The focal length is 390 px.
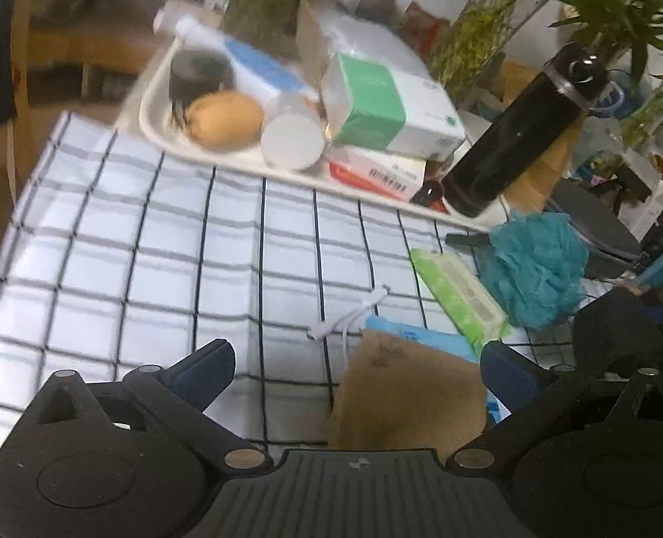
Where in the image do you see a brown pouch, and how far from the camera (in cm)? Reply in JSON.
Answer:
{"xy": [409, 393], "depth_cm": 22.4}

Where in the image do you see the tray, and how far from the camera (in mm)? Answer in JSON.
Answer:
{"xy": [153, 126], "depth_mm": 286}

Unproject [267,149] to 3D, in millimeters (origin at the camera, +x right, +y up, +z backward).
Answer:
(-53, 97, -304)

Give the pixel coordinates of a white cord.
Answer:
(352, 317)

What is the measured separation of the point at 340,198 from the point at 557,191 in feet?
1.019

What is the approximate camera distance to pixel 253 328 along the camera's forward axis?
247 millimetres

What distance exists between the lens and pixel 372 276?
31.9 cm

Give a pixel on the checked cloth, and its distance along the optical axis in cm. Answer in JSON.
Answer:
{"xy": [153, 241], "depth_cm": 24.6}

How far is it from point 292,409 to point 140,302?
114mm

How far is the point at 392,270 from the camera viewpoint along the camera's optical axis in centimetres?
33.2

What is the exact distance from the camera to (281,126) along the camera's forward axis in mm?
292

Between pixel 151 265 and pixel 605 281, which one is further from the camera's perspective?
pixel 605 281

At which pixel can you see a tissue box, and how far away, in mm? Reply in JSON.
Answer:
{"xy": [388, 105], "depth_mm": 326}

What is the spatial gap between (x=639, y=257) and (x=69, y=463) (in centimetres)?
65.4

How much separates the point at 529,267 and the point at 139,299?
313 millimetres

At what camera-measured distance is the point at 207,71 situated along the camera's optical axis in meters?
0.303

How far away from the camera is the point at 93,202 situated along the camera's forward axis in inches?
9.30

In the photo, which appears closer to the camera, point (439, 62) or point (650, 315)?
point (650, 315)

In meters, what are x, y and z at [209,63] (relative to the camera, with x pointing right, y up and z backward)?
(-0.115, 0.186, -0.309)

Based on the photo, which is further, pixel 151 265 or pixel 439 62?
pixel 439 62

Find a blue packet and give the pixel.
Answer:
[414,332]

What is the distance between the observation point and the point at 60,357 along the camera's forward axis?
179 millimetres

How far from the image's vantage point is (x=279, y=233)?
30.0cm
